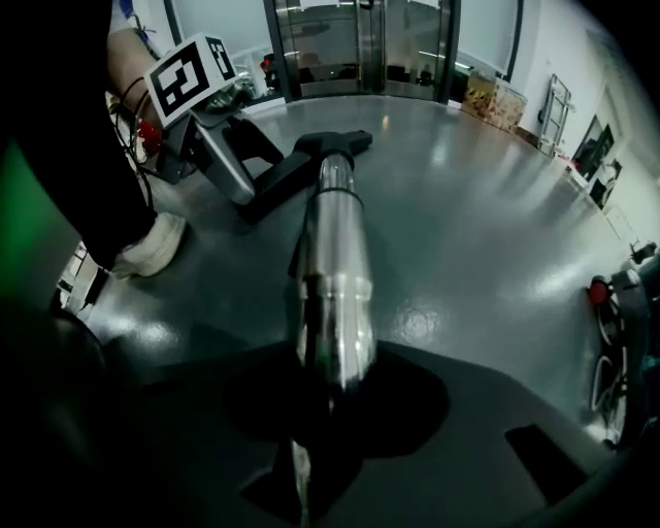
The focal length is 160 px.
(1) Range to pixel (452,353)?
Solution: 11.3 centimeters
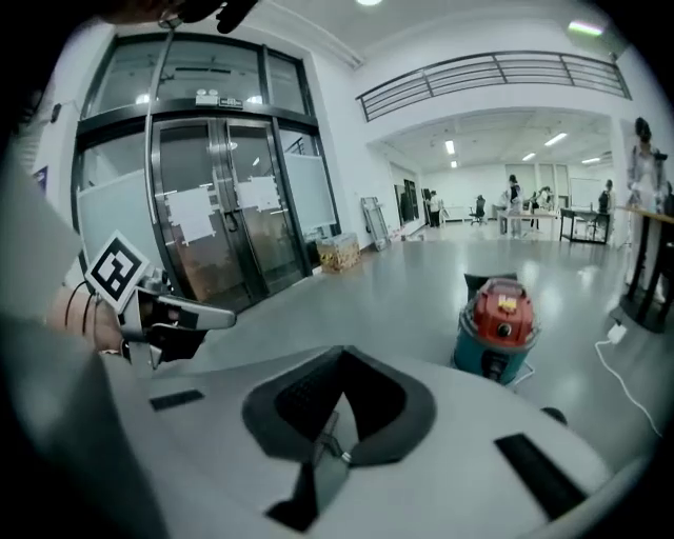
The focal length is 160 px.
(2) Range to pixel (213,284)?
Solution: 150.5 centimeters
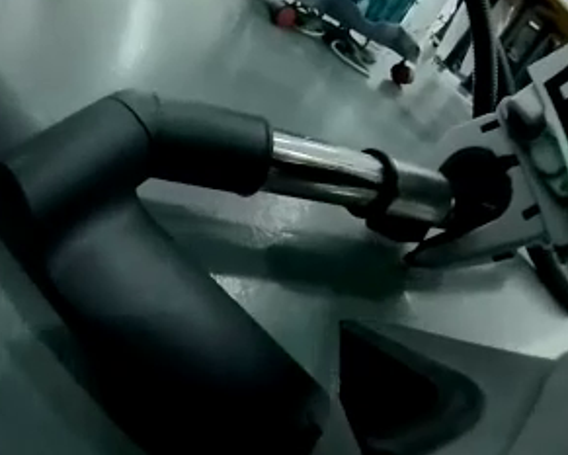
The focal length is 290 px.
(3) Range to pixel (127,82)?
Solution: 20.6 centimeters
